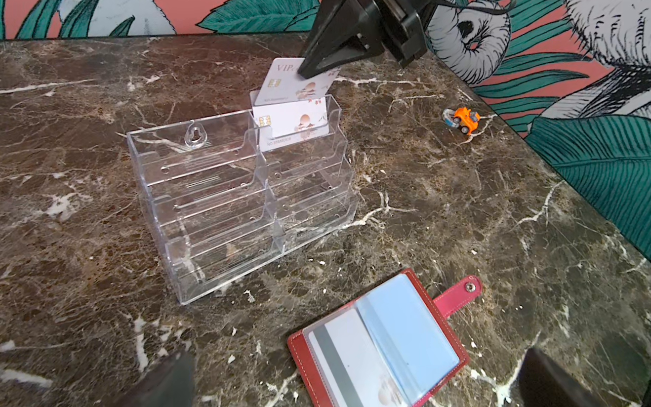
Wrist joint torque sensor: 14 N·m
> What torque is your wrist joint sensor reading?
My wrist joint torque sensor reads 14 N·m.
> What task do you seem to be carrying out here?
Putting cards into a clear holder
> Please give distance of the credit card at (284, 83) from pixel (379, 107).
28.7 centimetres.
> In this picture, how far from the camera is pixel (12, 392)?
25.0 centimetres.
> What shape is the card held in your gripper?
The card is rectangular.
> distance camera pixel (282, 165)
34.5 centimetres.
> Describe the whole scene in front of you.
A black gripper is holding a white card at a clear plastic holder with several compartments, where another white card already sits. Nearby on a dark, marble-patterned surface are an open red-edged card wallet and a small orange toy-like object. Colourful fabric or paper with a leafy pattern on a pink background runs along the top and right.
